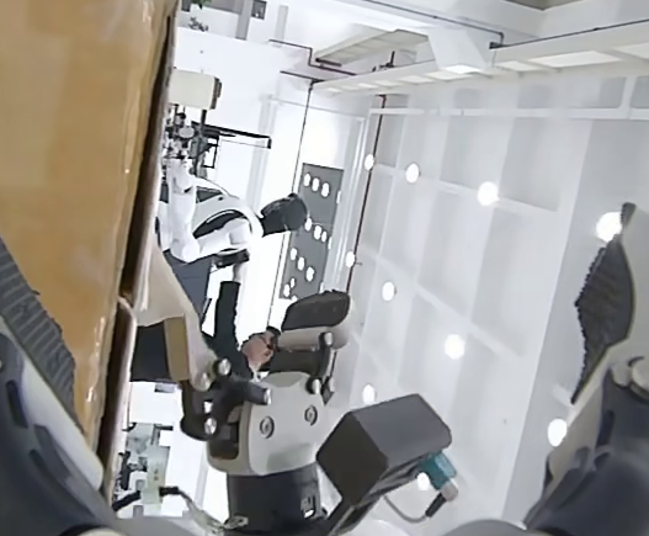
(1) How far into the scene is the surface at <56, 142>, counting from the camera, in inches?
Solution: 7
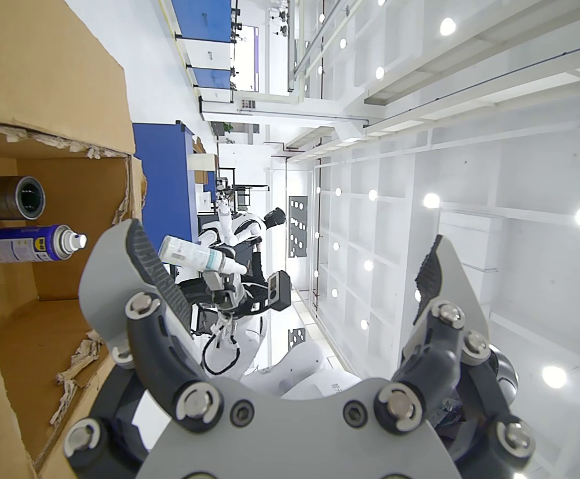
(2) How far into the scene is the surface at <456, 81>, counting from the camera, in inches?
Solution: 218
